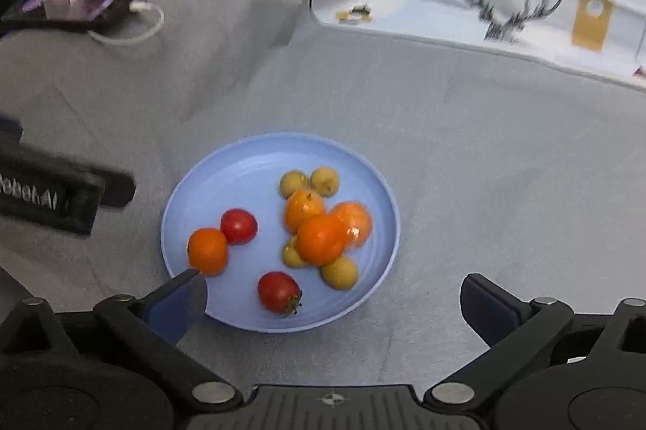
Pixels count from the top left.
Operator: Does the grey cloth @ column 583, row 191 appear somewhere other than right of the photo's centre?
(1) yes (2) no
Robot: (2) no
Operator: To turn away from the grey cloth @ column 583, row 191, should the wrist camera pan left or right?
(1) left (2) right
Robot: (1) left
